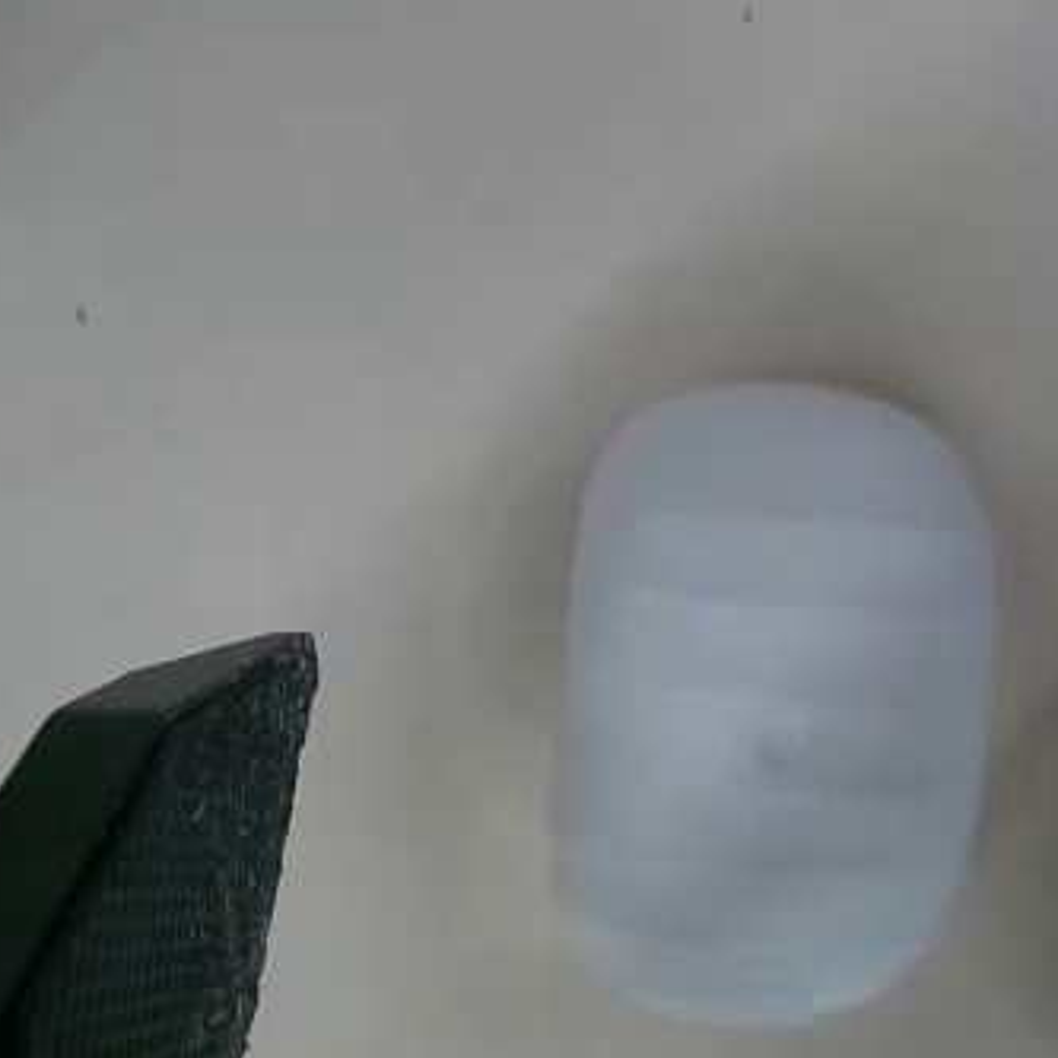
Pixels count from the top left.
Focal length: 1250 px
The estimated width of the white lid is 40 mm.
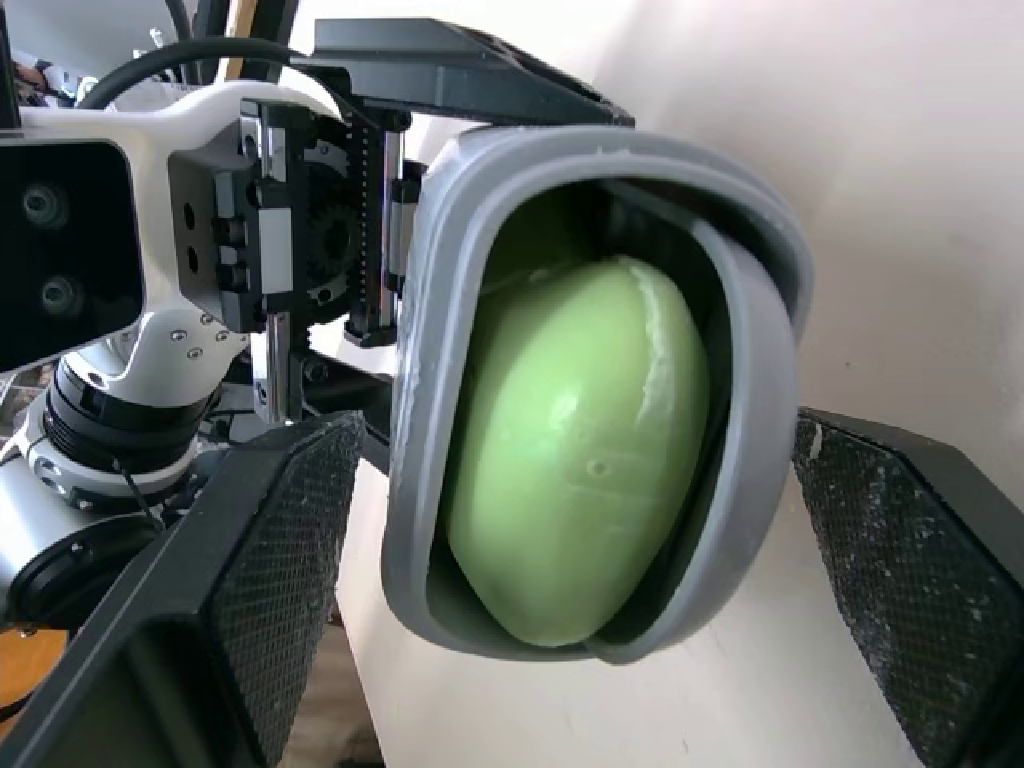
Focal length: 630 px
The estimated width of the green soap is 28 mm.
